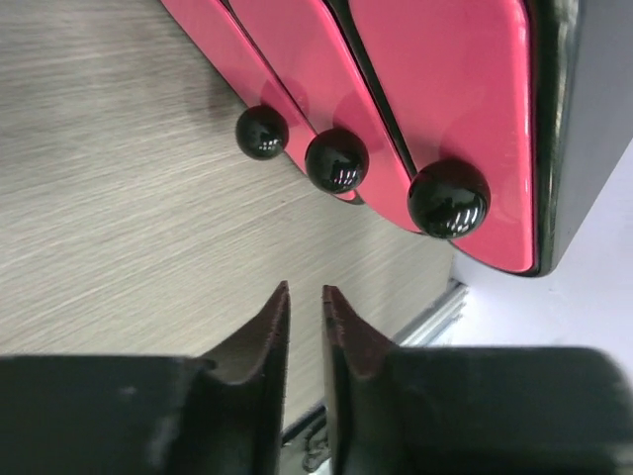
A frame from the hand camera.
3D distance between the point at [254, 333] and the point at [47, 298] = 6.8 inches
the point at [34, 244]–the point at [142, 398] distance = 8.0 inches
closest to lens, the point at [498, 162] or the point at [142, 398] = The point at [142, 398]
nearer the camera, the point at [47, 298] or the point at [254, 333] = The point at [254, 333]
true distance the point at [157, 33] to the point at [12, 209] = 4.3 inches
